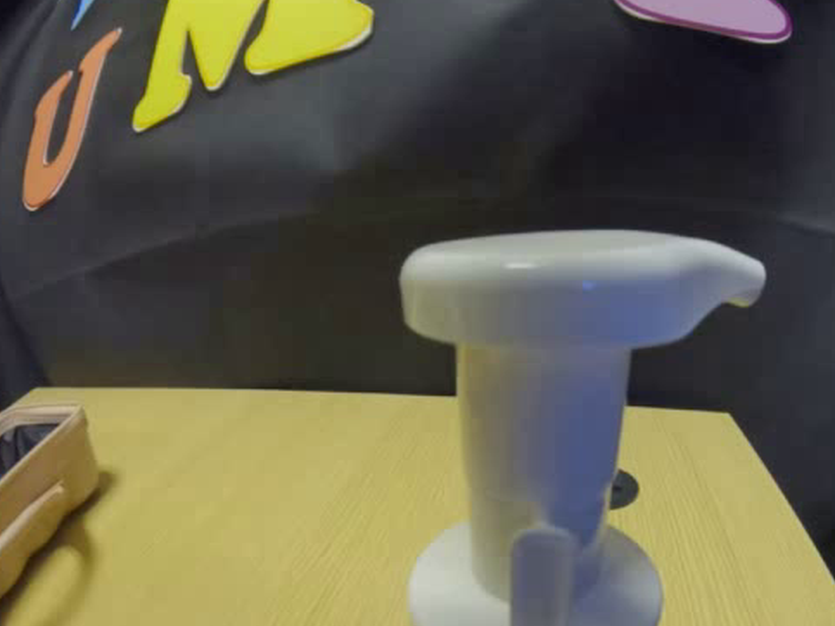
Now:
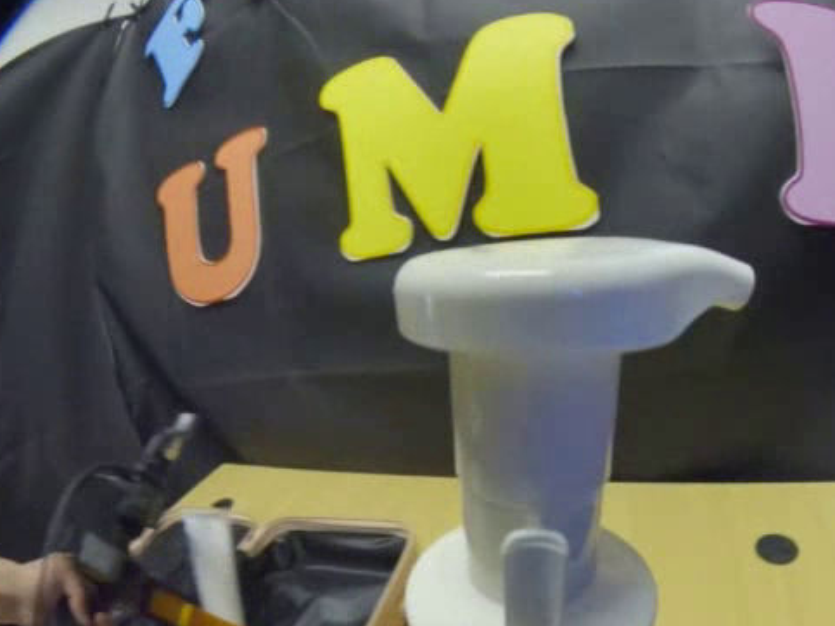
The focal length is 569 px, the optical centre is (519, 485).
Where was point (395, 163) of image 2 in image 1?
[194, 25]
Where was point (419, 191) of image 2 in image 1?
[205, 45]
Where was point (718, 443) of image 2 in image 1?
hidden
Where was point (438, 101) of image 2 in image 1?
out of view
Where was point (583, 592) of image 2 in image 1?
on the gripper
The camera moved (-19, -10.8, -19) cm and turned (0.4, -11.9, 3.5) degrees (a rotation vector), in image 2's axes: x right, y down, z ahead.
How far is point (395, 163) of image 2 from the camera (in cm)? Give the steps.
Same point in image 1: (194, 25)
Lens distortion: too large to triangulate
Depth by eye ≈ 63.8 cm
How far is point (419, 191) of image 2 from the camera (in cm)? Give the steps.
Same point in image 1: (205, 45)
Lens distortion: too large to triangulate
Depth by eye ≈ 65.8 cm
